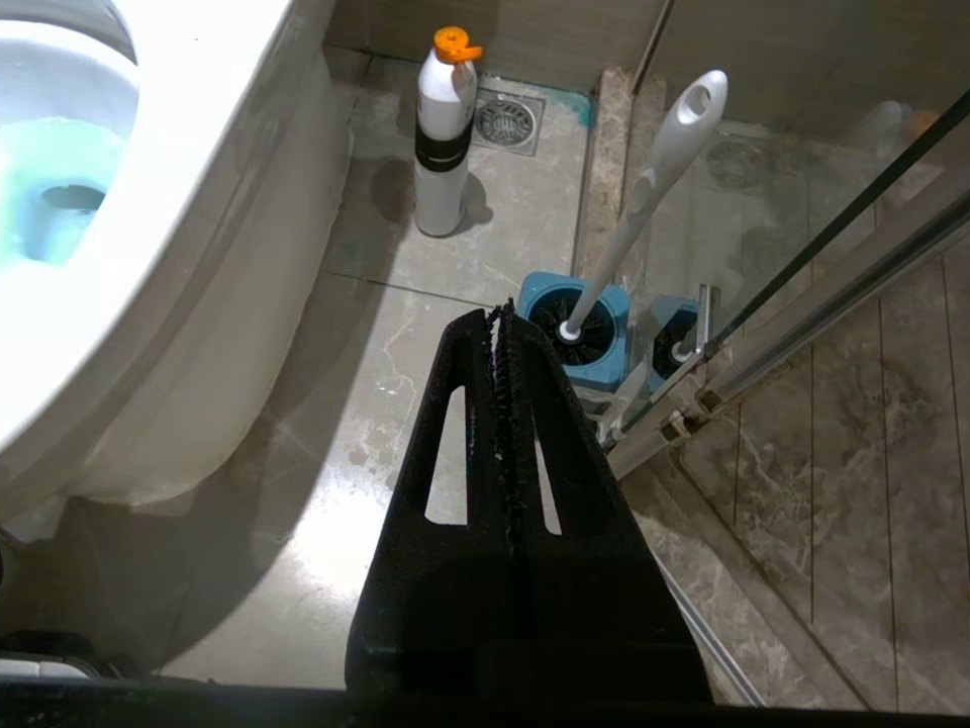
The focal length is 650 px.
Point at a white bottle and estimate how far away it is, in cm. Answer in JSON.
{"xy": [449, 77], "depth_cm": 60.1}
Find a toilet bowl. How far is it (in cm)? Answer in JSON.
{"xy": [63, 160], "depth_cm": 54.0}
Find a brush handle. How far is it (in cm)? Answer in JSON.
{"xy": [687, 129], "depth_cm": 35.2}
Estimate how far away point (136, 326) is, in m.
0.345
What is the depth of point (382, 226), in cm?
81.3
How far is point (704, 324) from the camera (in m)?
0.403
